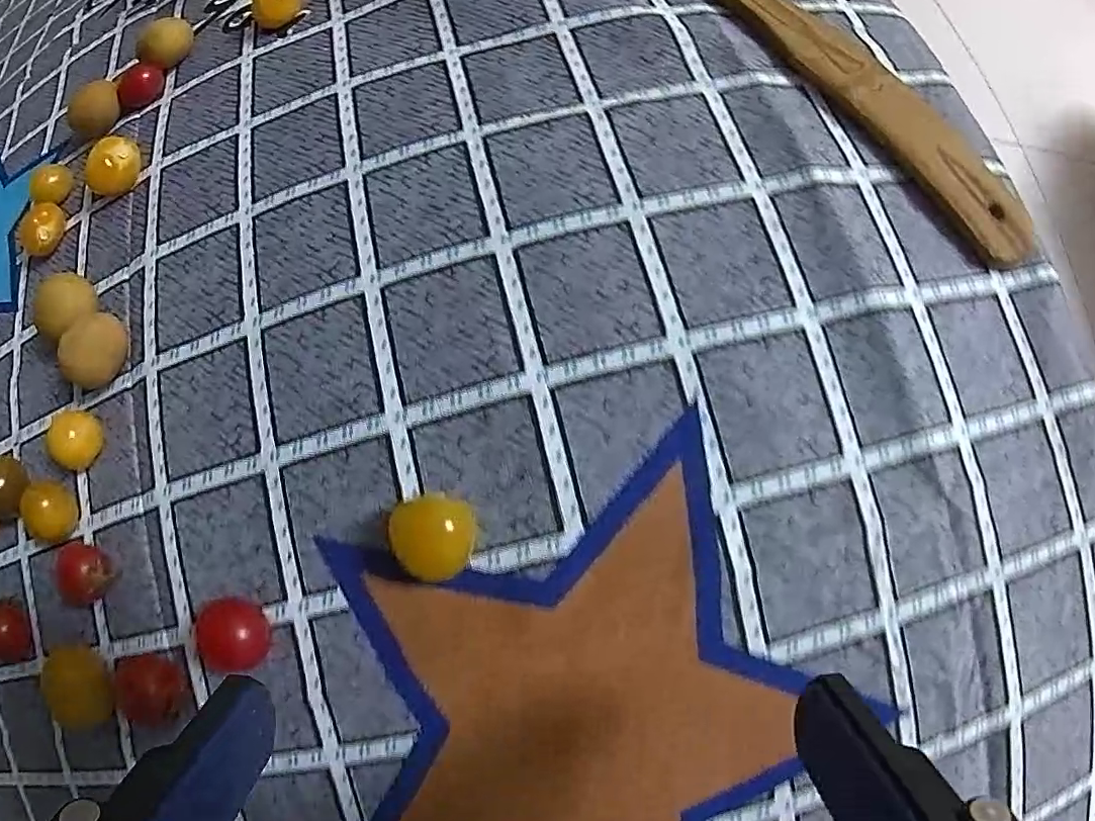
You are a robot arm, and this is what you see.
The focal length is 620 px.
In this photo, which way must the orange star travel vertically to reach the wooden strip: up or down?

up

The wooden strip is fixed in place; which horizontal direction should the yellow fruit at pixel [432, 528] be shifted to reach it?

right

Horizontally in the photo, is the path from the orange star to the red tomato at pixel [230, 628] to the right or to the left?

left

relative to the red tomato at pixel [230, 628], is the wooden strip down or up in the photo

up

